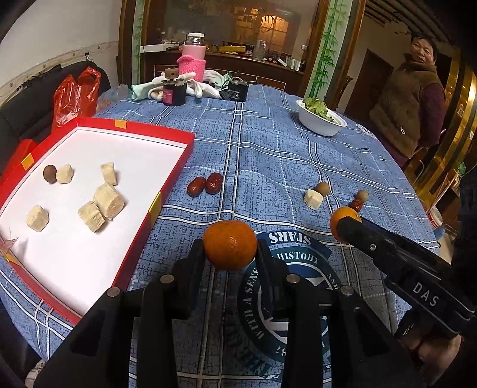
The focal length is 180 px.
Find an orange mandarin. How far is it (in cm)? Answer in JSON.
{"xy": [230, 245], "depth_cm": 10.1}
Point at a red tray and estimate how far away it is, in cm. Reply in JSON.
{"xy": [176, 170], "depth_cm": 20.2}
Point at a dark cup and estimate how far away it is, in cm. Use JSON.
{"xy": [174, 92], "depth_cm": 35.5}
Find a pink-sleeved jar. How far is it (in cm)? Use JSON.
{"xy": [193, 58], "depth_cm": 39.7}
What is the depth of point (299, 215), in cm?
20.9
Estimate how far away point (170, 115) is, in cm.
33.8
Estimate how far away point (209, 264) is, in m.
0.150
